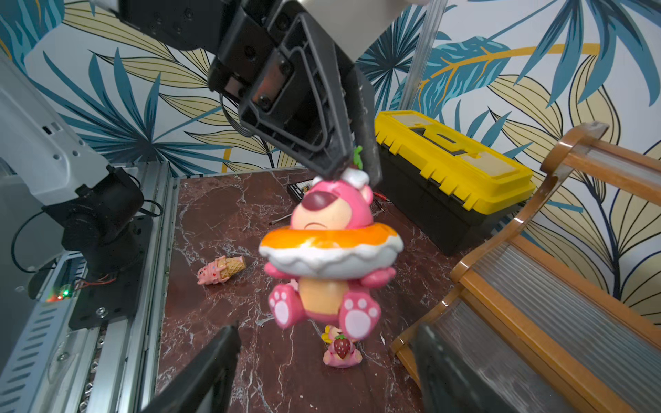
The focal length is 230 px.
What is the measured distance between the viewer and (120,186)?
1.026 ft

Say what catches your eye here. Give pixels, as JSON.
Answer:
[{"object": "doughnut-ringed pink bear", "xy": [329, 229]}]

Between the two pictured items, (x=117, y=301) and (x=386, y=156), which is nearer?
(x=117, y=301)

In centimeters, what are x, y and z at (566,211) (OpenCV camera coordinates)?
(48.8, 1.6, 46.6)

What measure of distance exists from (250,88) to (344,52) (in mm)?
59

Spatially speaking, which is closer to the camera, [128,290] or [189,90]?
[128,290]

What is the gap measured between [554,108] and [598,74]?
0.070 meters

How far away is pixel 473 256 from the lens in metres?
0.257

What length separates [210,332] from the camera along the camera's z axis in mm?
327

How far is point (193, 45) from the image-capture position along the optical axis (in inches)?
6.56

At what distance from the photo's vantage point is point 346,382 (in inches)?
12.07

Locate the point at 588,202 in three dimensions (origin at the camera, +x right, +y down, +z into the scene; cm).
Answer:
(50.0, -0.1, 43.9)

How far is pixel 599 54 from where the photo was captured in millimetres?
404

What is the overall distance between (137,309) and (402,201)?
1.798 feet

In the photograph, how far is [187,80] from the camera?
0.534m

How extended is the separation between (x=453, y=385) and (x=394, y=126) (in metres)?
0.554

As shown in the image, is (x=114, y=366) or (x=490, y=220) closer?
(x=114, y=366)

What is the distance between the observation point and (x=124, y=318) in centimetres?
32.2
